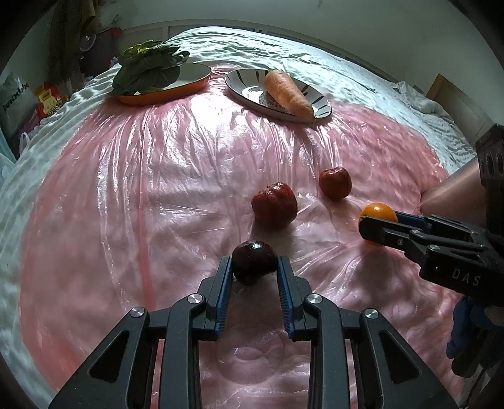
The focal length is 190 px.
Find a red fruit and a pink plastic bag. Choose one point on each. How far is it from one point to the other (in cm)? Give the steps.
Red fruit: pixel (275, 203), depth ≈ 13.7 cm
Pink plastic bag: pixel (140, 206), depth ≈ 12.6 cm
Difference across the image ≈ 9.9 cm
Depth difference = 13.7 - 12.6 = 1.1 cm
Total distance = √(difference across the image² + depth difference²) = √(9.9² + 1.1²) = 10.0 cm
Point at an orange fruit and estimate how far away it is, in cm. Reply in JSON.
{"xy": [378, 210], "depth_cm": 13.9}
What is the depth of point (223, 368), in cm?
9.3
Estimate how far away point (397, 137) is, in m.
0.313
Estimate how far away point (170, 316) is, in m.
0.064
